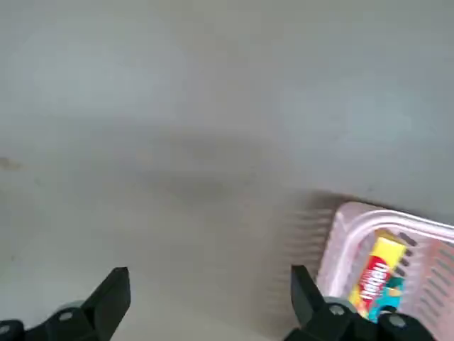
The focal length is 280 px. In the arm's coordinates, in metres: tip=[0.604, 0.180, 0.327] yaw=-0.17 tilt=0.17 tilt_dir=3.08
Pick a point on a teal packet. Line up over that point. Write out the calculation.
Teal packet: at (387, 298)
Spot straight below the gripper: (256, 178)
Gap right in the picture ≈ 0.209 m
Gap up in the picture ≈ -0.180 m
Picture right, in the arm's axes = (cos(yaw), sin(yaw)) = (cos(-0.17), sin(-0.17)) = (0.986, -0.169)
Picture up, in the arm's axes = (-sin(yaw), cos(yaw)) = (0.169, 0.986)
Move = gap right × picture right + gap up × picture up = 0.209 × (0.986, -0.169) + (-0.180) × (0.169, 0.986) = (0.176, -0.213) m
Target = tip + move = (0.604, 0.180) + (0.176, -0.213) = (0.780, -0.033) m
Distance to move = √(0.176² + (-0.213)²) = 0.276 m
Lined up to begin with (within 0.02 m)? 0.276 ≥ 0.02, so no
